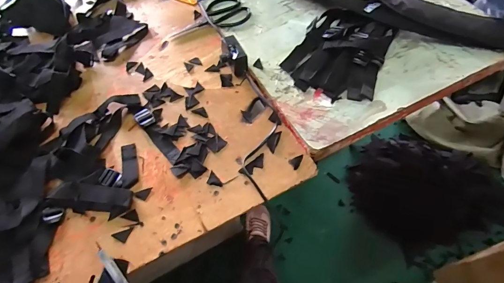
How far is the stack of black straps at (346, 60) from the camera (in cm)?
60.5
